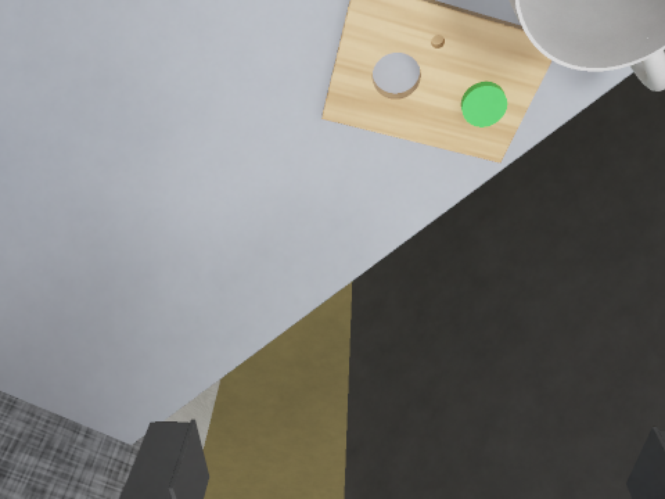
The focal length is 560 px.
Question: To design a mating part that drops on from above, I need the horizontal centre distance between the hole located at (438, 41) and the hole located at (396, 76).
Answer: ~0.030 m

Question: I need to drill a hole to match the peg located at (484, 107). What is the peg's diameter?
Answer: ~0.027 m

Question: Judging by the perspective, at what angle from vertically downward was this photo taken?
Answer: ~41 deg

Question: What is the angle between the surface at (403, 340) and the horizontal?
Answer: ~90 deg

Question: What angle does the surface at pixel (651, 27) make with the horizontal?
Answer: ~89 deg

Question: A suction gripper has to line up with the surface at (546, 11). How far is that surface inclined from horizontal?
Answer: ~84 deg

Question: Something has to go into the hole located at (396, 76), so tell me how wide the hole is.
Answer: ~0.029 m

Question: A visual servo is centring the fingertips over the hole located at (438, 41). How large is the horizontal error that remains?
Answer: ~0.027 m

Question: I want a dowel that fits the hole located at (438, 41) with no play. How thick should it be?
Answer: ~0.008 m

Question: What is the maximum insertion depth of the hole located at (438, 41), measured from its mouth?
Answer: ~0.006 m

